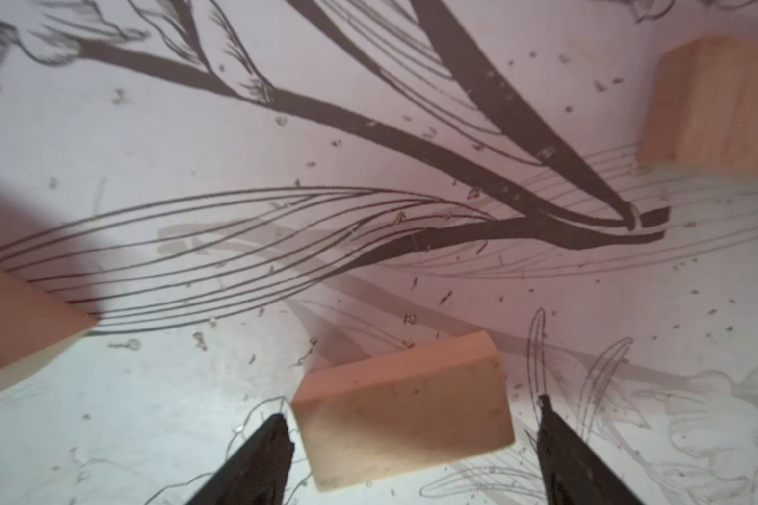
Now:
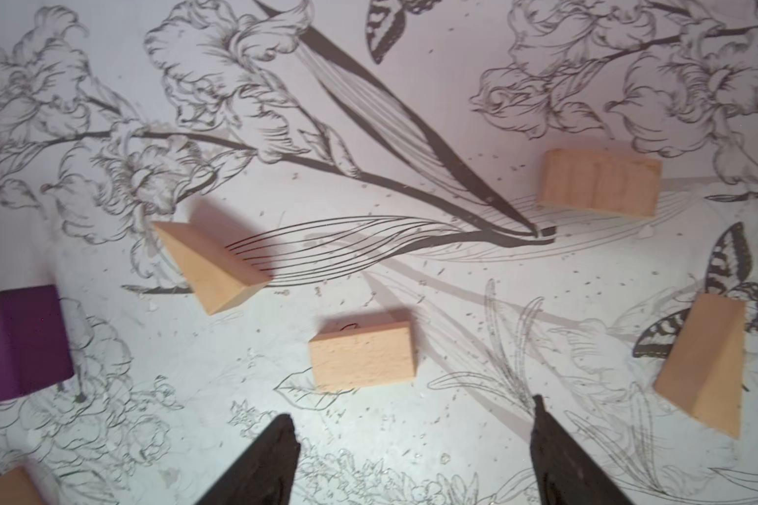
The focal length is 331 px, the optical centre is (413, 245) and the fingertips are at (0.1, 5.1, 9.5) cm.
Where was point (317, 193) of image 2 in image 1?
[176, 138]
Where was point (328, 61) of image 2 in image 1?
out of view
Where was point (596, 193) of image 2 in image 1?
out of view
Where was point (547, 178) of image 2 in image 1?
[690, 104]
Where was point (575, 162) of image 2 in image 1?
[753, 69]
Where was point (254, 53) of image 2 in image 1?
out of view
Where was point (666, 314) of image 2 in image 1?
out of view
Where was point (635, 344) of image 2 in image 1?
out of view
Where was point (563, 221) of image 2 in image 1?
[684, 197]
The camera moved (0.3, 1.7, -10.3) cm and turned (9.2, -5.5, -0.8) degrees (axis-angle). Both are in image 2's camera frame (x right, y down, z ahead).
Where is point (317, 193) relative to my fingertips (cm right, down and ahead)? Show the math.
Match in image 1: (176, 138)
Lens distortion: small
With the camera's turn undone = (176, 138) rotated by (-9.2, 5.5, 0.8) degrees = (230, 196)
Disparity in x = 230 − 317 = -87 px
Pixels from centre = 230 − 413 = -183 px
Depth = (focal length × move right − pixels from centre × move ahead) ÷ disparity = (331 × 0.3 − (-183) × (-10.3)) ÷ (-87) = (99.3 − 1884.9) ÷ (-87) = -1785.6 ÷ (-87) = 20.5 cm
Right of the camera ≈ -5.9 cm
Down from the camera ≈ -3.0 cm
Offset = (right, down, depth) − fingertips = (-5.9, -3.0, 20.5) − (0.1, 5.1, 9.5) = (-6.0, -8.1, 11.0) cm
Between the fingers? no
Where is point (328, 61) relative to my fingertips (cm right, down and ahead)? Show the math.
Match in image 1: out of view, so can't triangulate
Estimated depth ≈ 20.4 cm
Right of the camera ≈ -5.2 cm
Down from the camera ≈ -10.6 cm
Offset = (right, down, depth) − fingertips = (-5.2, -10.6, 20.4) − (0.1, 5.1, 9.5) = (-5.3, -15.7, 10.9) cm
Between the fingers? no
